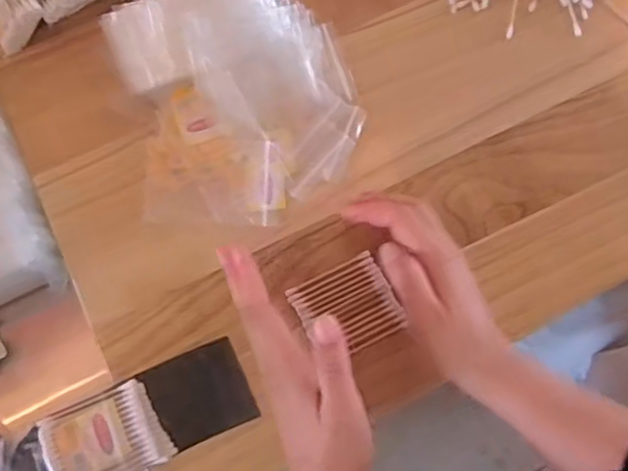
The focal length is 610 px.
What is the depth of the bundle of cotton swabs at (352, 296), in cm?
46.3
